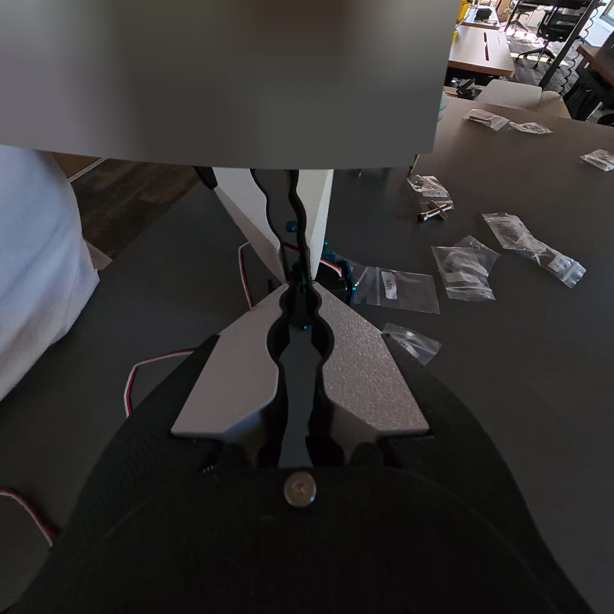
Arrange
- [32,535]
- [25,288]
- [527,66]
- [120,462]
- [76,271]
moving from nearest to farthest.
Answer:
1. [120,462]
2. [32,535]
3. [25,288]
4. [76,271]
5. [527,66]

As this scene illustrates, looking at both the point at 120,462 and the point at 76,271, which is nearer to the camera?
the point at 120,462

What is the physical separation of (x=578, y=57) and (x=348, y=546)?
20.125 ft

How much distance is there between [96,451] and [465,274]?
0.983 ft

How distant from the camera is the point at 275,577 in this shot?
4.0cm

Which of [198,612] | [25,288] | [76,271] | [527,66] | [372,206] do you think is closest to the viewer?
[198,612]

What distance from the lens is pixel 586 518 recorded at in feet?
0.48

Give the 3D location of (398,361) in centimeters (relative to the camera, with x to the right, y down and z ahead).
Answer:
(3.0, 1.7, 8.4)

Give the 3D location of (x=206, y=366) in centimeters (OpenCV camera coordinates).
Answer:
(-3.1, 1.9, 8.2)

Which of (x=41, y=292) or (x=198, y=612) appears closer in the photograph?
(x=198, y=612)

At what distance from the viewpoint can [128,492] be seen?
0.05m

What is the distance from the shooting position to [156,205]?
6.054 ft

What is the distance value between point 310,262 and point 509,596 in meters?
0.14

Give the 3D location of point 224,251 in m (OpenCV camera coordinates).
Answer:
(-0.076, -0.052, 0.243)

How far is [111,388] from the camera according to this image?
6.64 inches

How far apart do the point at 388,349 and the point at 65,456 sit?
186 mm

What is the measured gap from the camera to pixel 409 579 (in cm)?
4.0

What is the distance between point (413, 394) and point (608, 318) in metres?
0.27

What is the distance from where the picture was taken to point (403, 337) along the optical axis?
195 millimetres

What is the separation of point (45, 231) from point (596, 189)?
1.906 feet

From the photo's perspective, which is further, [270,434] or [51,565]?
[270,434]

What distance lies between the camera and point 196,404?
0.07 m

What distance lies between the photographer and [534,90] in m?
1.20
